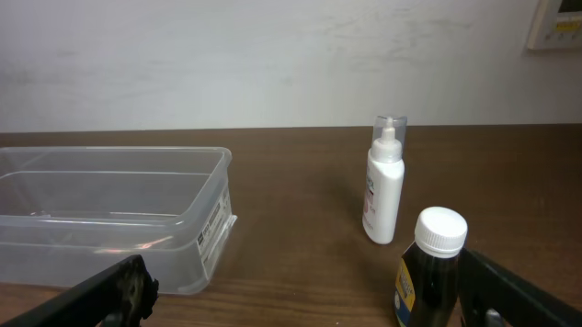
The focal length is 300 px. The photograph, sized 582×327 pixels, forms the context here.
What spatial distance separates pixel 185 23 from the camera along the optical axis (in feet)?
1.84

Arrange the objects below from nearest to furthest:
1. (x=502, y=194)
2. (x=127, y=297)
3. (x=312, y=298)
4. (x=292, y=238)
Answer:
(x=127, y=297) < (x=312, y=298) < (x=292, y=238) < (x=502, y=194)

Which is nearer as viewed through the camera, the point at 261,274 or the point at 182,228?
the point at 182,228

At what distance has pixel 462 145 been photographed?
515mm

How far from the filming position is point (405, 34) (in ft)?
1.73

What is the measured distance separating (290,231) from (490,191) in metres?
0.28

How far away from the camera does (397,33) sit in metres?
0.53

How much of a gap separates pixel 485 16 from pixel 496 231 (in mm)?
375

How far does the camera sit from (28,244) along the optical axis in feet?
0.87

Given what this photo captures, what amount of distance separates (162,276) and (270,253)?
0.364 ft

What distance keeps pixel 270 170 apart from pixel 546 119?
539 mm

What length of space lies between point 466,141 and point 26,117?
0.96m

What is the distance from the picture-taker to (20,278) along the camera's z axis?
0.30 metres

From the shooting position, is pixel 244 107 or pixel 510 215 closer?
pixel 510 215

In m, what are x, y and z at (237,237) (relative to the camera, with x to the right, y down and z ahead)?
(-0.063, 0.088, 0.353)

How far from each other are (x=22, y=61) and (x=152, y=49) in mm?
300

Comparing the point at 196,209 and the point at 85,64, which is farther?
the point at 85,64

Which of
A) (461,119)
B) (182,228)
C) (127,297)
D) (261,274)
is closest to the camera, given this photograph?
(127,297)

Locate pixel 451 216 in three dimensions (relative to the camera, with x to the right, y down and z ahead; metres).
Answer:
(0.106, 0.035, 0.196)

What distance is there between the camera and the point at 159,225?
9.27 inches

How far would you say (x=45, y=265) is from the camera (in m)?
0.28

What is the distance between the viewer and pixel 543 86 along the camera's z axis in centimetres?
54.0

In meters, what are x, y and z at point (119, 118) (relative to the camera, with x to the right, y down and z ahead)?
(-0.392, -0.104, 0.674)
